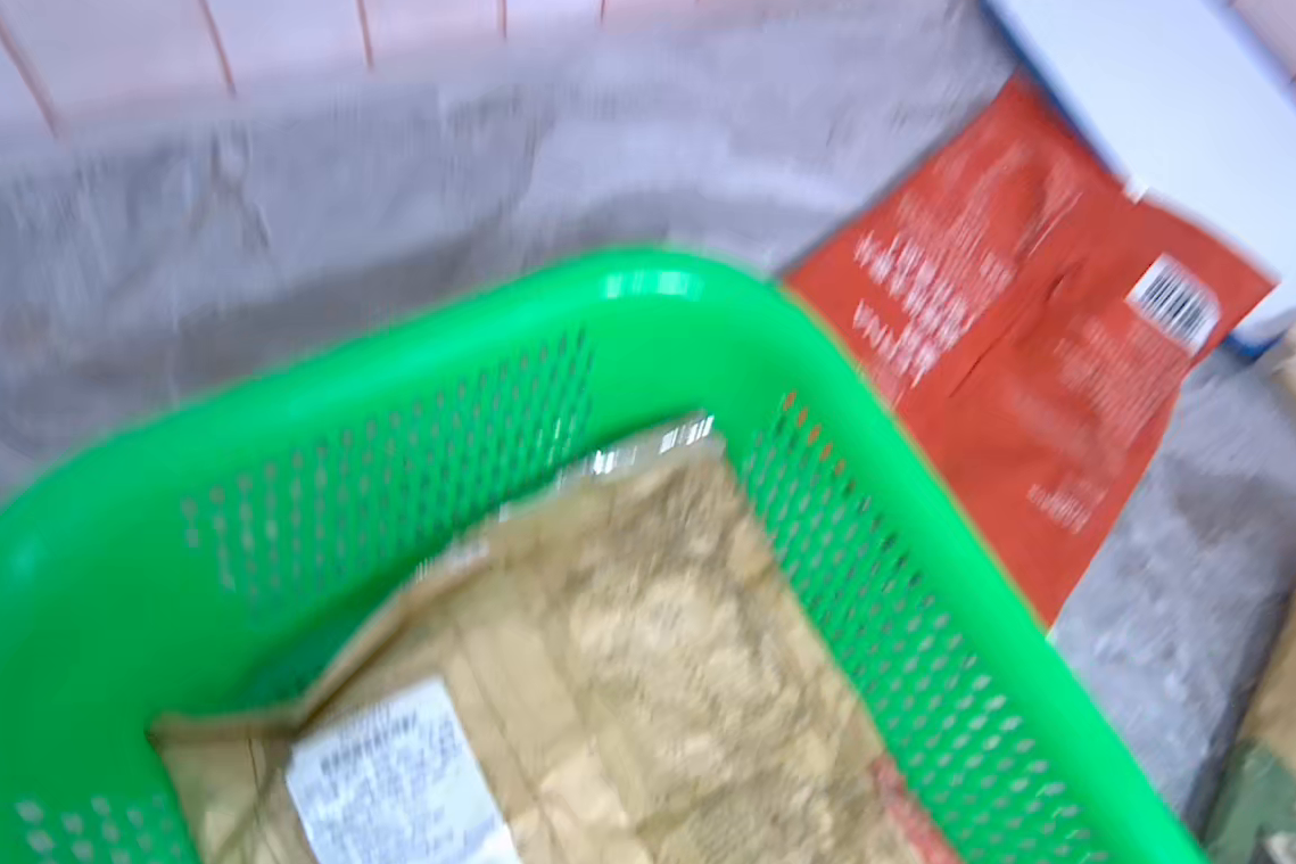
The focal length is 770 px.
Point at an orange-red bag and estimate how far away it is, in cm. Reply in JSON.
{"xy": [1025, 301], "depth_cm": 41.0}
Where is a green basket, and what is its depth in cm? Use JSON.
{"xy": [183, 567], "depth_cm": 21.2}
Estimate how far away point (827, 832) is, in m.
0.271
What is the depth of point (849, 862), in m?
0.268
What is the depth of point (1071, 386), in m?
0.389
